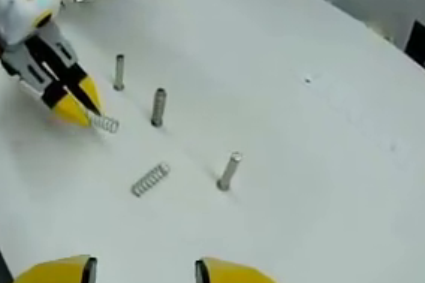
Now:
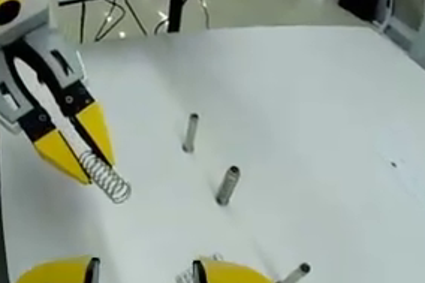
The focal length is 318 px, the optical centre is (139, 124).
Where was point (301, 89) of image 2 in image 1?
[213, 29]
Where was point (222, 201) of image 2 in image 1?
[156, 123]
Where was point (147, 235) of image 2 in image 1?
[99, 159]
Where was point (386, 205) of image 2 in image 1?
[306, 112]
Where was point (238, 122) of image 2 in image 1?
[160, 61]
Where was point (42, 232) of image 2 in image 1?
[9, 175]
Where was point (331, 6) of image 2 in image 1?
out of view
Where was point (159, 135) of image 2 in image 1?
hidden
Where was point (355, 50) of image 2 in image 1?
out of view
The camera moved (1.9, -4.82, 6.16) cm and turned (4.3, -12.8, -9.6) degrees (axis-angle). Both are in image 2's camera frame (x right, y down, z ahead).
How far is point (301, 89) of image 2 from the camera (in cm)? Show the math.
Same point in image 1: (213, 29)
Lens distortion: too large to triangulate
Depth by eye ≈ 55.4 cm
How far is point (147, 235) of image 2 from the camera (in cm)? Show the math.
Same point in image 1: (99, 159)
Lens distortion: too large to triangulate
Depth by eye ≈ 32.4 cm
